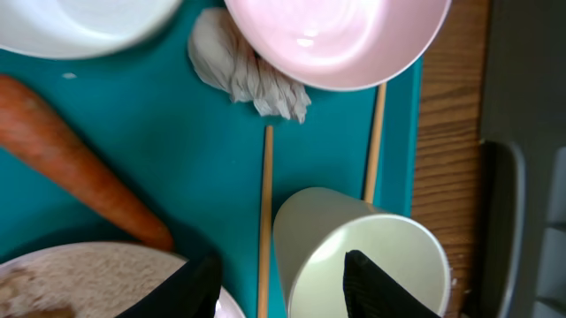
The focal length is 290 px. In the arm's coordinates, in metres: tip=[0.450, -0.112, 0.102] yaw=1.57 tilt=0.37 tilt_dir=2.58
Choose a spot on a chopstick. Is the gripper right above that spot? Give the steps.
Chopstick: pixel (268, 151)
Where the gripper would land: (252, 189)
Error right in the image ≈ 0.010 m
Error up in the image ≈ 0.026 m
Image right, in the arm's axes = (cos(yaw), sin(yaw)) = (cos(1.57), sin(1.57)) = (0.001, 1.000)
Image up, in the arm's axes = (-sin(yaw), cos(yaw)) = (-1.000, 0.001)
Move = error right × image right + error up × image up = 0.010 × (0.001, 1.000) + 0.026 × (-1.000, 0.001) = (-0.026, 0.010) m
New position = tip + move = (0.450, -0.112) + (-0.026, 0.010) = (0.424, -0.102) m
Distance to move = √((-0.026)² + 0.010²) = 0.028 m
Lined up (within 0.02 m)? 0.028 ≥ 0.02, so no
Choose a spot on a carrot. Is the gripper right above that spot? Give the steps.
Carrot: pixel (38, 138)
Where the gripper would land: (252, 189)
Error right in the image ≈ -0.108 m
Error up in the image ≈ 0.036 m
Image right, in the arm's axes = (cos(yaw), sin(yaw)) = (cos(1.57), sin(1.57)) = (0.001, 1.000)
Image up, in the arm's axes = (-sin(yaw), cos(yaw)) = (-1.000, 0.001)
Move = error right × image right + error up × image up = -0.108 × (0.001, 1.000) + 0.036 × (-1.000, 0.001) = (-0.036, -0.108) m
New position = tip + move = (0.450, -0.112) + (-0.036, -0.108) = (0.414, -0.220) m
Distance to move = √((-0.036)² + (-0.108)²) = 0.114 m
Lined up (within 0.02 m)? 0.114 ≥ 0.02, so no
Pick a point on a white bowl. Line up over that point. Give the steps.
White bowl: pixel (51, 29)
Where the gripper would land: (252, 189)
Error right in the image ≈ -0.107 m
Error up in the image ≈ 0.093 m
Image right, in the arm's axes = (cos(yaw), sin(yaw)) = (cos(1.57), sin(1.57)) = (0.001, 1.000)
Image up, in the arm's axes = (-sin(yaw), cos(yaw)) = (-1.000, 0.001)
Move = error right × image right + error up × image up = -0.107 × (0.001, 1.000) + 0.093 × (-1.000, 0.001) = (-0.093, -0.107) m
New position = tip + move = (0.450, -0.112) + (-0.093, -0.107) = (0.357, -0.219) m
Distance to move = √((-0.093)² + (-0.107)²) = 0.142 m
Lined up before moving (within 0.02 m)? 0.142 ≥ 0.02, so no
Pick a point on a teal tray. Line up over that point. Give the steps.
Teal tray: pixel (178, 140)
Where the gripper would land: (252, 189)
Error right in the image ≈ -0.045 m
Error up in the image ≈ 0.033 m
Image right, in the arm's axes = (cos(yaw), sin(yaw)) = (cos(1.57), sin(1.57)) = (0.001, 1.000)
Image up, in the arm's axes = (-sin(yaw), cos(yaw)) = (-1.000, 0.001)
Move = error right × image right + error up × image up = -0.045 × (0.001, 1.000) + 0.033 × (-1.000, 0.001) = (-0.033, -0.045) m
New position = tip + move = (0.450, -0.112) + (-0.033, -0.045) = (0.417, -0.157) m
Distance to move = √((-0.033)² + (-0.045)²) = 0.056 m
Lined up before moving (within 0.02 m)? 0.056 ≥ 0.02, so no
